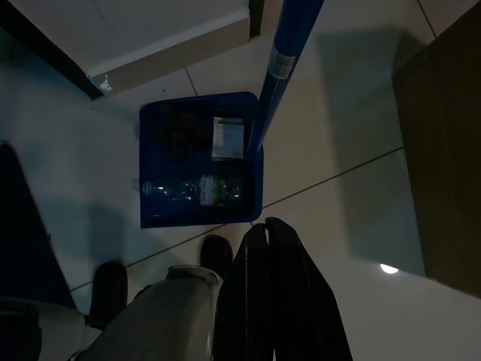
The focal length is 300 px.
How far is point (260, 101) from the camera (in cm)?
30.7
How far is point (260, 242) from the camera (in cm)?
8.8
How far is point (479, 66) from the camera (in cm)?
46.0
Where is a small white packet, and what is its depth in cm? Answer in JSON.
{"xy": [227, 137], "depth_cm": 64.9}
